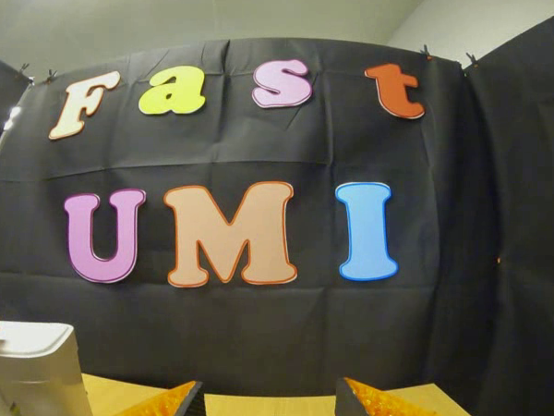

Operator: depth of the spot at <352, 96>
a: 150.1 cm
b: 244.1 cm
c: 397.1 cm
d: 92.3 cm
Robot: d
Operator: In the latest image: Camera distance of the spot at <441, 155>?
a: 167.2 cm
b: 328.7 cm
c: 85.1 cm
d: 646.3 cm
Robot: c
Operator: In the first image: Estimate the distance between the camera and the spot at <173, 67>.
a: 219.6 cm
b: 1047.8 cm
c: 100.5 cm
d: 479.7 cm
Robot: c
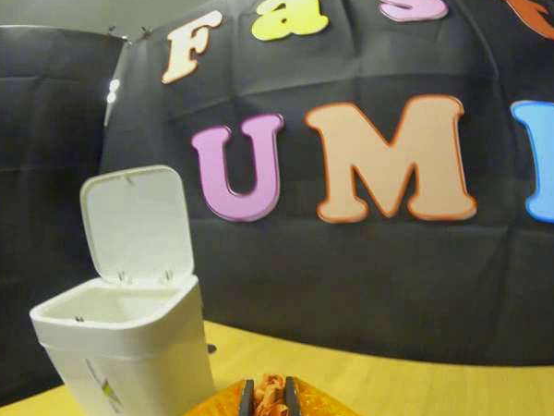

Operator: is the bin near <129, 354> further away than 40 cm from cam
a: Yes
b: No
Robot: b
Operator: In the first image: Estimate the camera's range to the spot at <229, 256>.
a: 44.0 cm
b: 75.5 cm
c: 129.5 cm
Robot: b
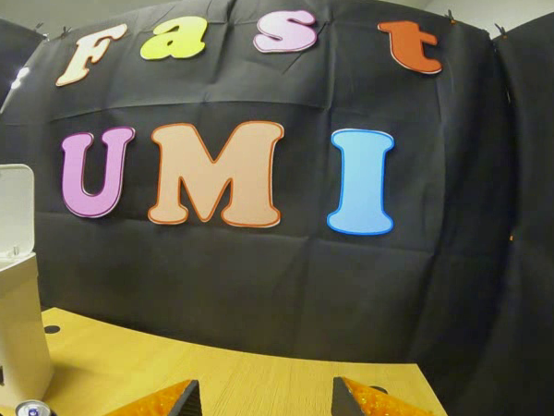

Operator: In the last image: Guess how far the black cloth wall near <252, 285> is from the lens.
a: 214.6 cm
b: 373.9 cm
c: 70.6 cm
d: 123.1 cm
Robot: c
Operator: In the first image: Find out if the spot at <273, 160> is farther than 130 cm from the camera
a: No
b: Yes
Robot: a
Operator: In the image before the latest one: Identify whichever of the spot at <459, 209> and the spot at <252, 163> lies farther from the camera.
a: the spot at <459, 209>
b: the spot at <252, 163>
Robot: b
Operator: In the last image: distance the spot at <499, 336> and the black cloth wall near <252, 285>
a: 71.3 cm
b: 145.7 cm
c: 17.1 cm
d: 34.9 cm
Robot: a
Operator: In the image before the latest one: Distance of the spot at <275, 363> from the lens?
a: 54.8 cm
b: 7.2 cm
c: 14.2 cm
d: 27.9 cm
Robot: a
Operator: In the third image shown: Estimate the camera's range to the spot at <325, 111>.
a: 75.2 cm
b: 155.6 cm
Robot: a
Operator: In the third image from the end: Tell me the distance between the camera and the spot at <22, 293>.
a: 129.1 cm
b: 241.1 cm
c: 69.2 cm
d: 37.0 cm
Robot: c
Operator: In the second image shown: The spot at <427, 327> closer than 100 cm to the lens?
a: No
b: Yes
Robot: b
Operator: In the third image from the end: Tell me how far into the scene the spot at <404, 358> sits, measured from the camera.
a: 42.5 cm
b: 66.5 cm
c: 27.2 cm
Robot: b
